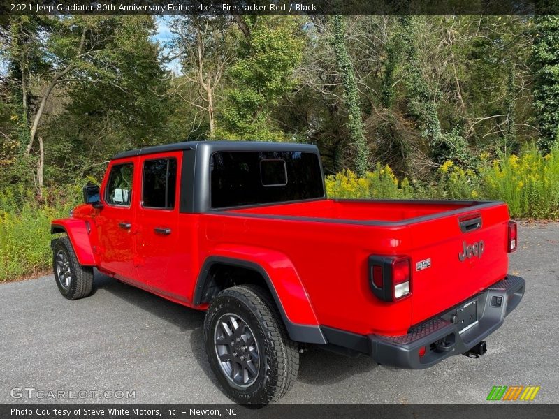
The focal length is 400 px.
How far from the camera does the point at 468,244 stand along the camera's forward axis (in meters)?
2.72

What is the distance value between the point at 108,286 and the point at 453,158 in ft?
47.0

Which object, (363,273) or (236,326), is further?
(236,326)

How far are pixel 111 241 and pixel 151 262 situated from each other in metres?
1.01

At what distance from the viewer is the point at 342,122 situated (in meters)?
24.2

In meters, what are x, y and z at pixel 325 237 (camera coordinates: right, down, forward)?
(0.27, 0.17, 2.41)

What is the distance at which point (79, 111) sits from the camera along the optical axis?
21.4m

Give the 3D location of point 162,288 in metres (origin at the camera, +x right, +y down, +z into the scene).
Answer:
(-1.09, 0.73, 3.76)

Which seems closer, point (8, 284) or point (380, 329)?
point (380, 329)

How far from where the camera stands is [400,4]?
1891 centimetres

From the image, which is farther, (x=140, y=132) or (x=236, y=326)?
(x=140, y=132)

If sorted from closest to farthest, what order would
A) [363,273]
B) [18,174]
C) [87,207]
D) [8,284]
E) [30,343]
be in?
[363,273] < [30,343] < [87,207] < [8,284] < [18,174]

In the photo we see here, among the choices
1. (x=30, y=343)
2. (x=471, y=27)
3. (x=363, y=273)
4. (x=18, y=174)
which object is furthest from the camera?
(x=471, y=27)

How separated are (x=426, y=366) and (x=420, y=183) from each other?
39.4 feet

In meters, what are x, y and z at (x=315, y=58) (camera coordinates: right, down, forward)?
(1.87, -7.85, 20.91)

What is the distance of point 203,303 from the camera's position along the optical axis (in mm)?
3301

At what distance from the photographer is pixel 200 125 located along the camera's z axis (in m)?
26.5

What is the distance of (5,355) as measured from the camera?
3.90m

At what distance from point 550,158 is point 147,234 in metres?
9.83

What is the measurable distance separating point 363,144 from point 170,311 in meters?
16.8

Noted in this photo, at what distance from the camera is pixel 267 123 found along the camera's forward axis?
22234 mm

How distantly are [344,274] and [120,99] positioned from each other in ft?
73.5

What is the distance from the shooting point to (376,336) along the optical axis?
2271 mm
